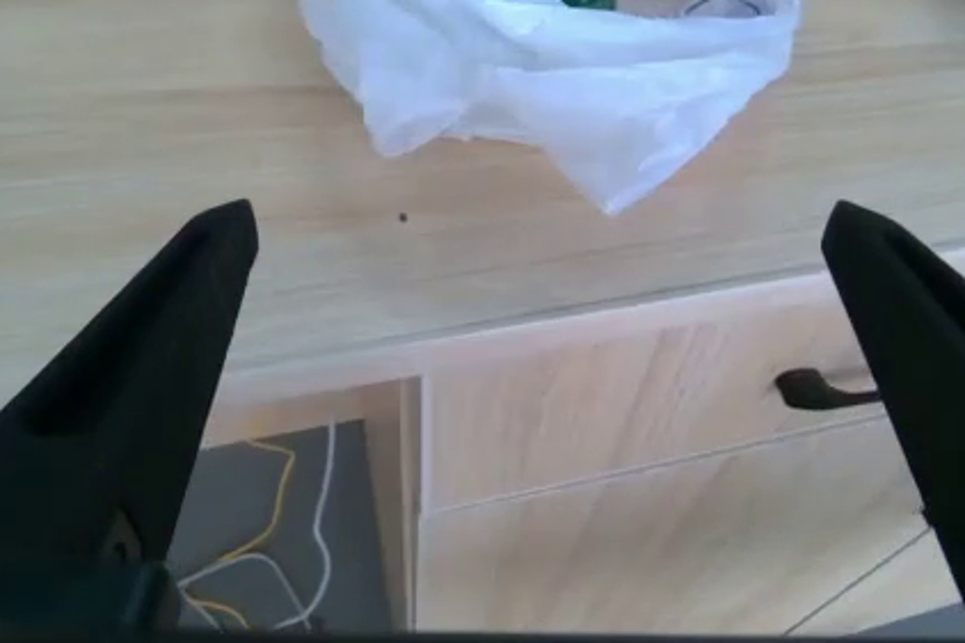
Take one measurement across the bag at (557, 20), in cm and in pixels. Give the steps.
True size ≈ 18.0 cm
Endpoints: (306, 19), (797, 22)
Apparent size = √((797 − 306)² + (22 − 19)²) = 491 px
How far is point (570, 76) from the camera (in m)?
0.228
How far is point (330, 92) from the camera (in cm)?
32.2
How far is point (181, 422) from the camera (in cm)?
10.0
